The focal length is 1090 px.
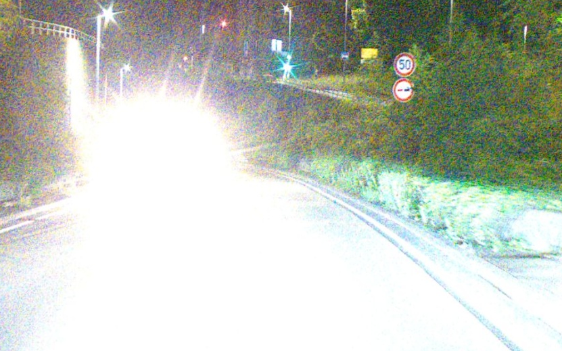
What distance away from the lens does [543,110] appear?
1765 cm

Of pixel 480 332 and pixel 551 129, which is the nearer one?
pixel 480 332

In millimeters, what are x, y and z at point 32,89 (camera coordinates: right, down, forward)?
(-7412, -2460, 33079)

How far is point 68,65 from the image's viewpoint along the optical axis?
40879mm

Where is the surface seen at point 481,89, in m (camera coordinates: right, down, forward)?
(3.68, -1.50, 19.87)

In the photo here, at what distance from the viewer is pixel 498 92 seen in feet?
62.4

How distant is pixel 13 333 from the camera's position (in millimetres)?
9084

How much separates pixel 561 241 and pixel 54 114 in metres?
26.4

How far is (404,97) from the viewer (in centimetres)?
2821

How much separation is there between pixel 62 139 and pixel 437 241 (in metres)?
19.7

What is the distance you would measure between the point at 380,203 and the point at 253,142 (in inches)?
2046

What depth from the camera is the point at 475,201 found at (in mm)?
16469

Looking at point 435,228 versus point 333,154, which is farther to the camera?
point 333,154

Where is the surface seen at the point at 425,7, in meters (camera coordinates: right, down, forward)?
(9.73, -10.79, 73.07)

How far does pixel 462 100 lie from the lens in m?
19.1

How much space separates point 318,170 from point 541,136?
1101 inches

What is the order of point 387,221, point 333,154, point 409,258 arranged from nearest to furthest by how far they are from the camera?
1. point 409,258
2. point 387,221
3. point 333,154

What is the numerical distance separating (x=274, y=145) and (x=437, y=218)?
4859 centimetres

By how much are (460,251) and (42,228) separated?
823 cm

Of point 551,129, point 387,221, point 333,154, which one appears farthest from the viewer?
point 333,154

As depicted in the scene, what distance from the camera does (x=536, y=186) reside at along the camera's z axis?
48.2ft

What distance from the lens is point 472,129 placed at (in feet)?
58.0

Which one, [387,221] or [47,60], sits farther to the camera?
[47,60]
